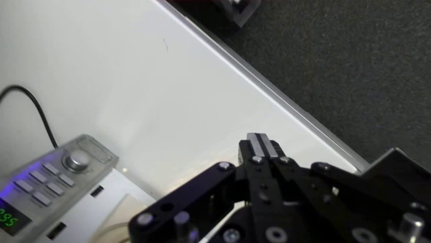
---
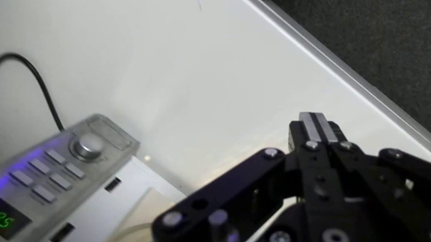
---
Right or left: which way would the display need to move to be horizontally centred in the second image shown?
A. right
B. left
A
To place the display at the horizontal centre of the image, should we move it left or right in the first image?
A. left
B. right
B
